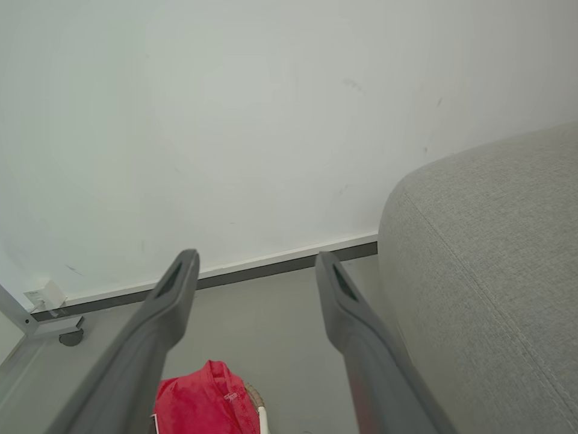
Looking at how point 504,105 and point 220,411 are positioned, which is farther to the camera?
point 504,105

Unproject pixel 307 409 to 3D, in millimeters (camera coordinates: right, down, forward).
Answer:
(34, 353, 515)

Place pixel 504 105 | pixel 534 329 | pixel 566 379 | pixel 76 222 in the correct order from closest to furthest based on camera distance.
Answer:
pixel 566 379, pixel 534 329, pixel 504 105, pixel 76 222

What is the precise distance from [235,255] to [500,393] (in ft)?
2.257

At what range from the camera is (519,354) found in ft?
0.701

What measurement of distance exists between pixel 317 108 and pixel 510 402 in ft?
1.868

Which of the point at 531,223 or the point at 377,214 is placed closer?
the point at 531,223

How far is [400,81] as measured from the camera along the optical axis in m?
0.616

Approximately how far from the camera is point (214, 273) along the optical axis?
844mm

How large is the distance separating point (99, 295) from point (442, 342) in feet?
3.254

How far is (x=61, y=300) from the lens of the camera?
2.911 ft

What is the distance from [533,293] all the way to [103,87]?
2.504 ft

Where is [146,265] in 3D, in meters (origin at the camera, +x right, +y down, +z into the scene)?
(-0.431, 0.145, 0.844)

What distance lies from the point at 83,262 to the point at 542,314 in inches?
40.25

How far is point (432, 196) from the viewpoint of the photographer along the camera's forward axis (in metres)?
0.385

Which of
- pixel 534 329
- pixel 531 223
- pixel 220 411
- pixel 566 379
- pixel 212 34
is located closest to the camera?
pixel 566 379

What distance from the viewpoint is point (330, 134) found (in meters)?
0.664

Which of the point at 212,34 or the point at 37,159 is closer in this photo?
the point at 212,34

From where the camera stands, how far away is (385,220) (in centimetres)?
47.9

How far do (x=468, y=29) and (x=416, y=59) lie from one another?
97 millimetres

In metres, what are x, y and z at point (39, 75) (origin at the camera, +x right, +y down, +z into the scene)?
(-0.530, -0.305, 0.581)

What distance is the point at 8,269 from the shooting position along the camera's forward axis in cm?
84.7

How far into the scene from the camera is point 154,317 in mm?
73
